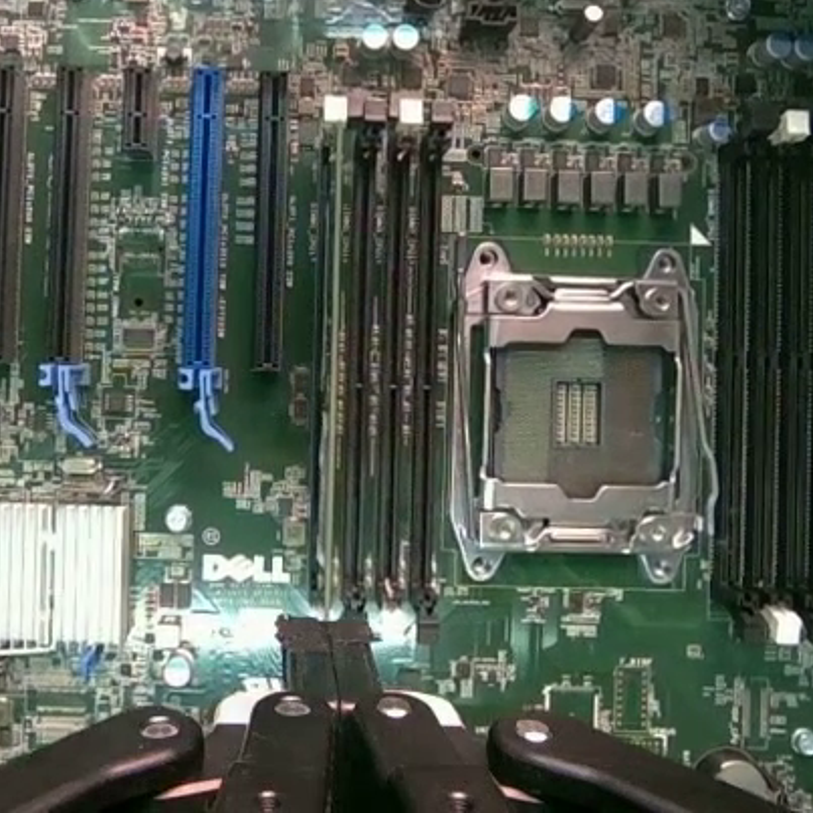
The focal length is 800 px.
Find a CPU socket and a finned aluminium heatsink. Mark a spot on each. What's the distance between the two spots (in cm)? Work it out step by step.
CPU socket: pixel (575, 458), depth ≈ 24.3 cm
Finned aluminium heatsink: pixel (51, 561), depth ≈ 23.5 cm
Offset across the image ≈ 16.1 cm
Depth offset = 24.3 - 23.5 = 0.8 cm
Straight-line distance = sqrt(offset across the image^2 + depth offset^2) = sqrt(16.1^2 + 0.8^2) = 16.1 cm
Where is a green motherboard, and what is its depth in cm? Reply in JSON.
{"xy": [356, 430], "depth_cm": 24.4}
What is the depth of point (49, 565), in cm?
23.5
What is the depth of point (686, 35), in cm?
25.0
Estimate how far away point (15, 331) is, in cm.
24.3
